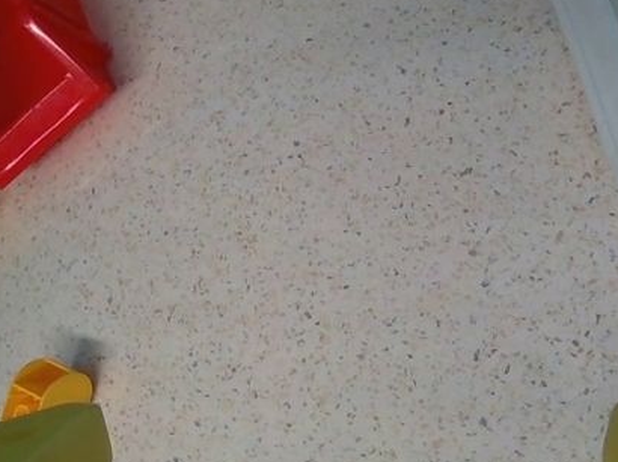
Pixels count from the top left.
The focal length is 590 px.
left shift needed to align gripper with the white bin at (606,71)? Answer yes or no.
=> No.
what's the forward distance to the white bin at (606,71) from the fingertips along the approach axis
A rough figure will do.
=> It's 0.20m.
